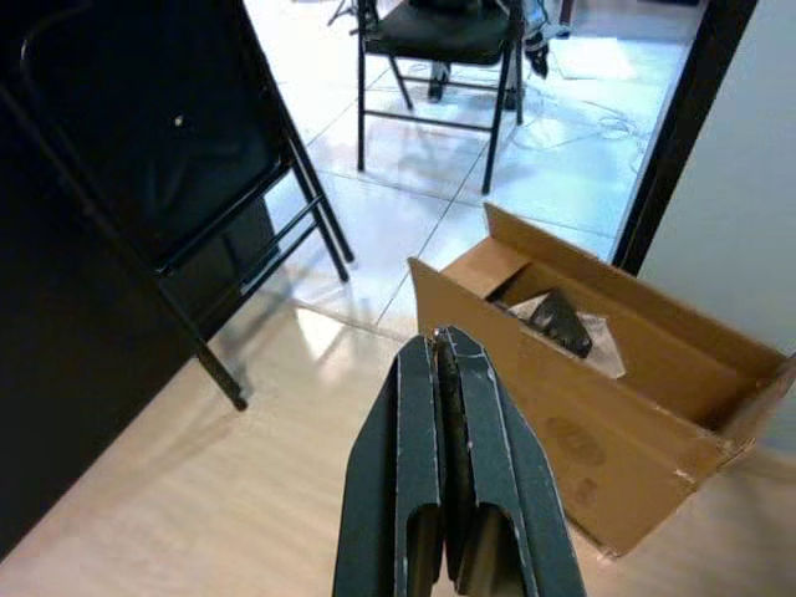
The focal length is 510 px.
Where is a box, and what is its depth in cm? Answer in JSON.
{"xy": [631, 442], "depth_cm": 54.5}
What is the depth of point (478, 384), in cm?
8.1
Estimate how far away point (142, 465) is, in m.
0.93
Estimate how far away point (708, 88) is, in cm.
49.5
